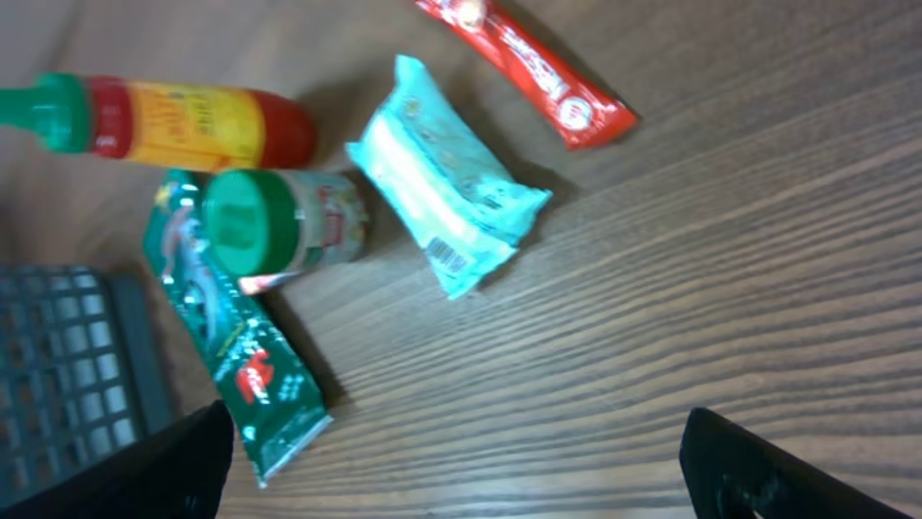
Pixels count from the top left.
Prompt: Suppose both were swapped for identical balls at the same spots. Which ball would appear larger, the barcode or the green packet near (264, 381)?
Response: The barcode.

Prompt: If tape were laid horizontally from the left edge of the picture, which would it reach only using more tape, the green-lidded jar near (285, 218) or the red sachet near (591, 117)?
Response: The red sachet.

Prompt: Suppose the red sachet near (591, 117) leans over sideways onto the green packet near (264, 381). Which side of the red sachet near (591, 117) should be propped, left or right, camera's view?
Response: Left.

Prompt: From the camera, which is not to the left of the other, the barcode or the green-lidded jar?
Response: The barcode.

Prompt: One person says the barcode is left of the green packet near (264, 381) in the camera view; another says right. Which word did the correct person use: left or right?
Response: Right.

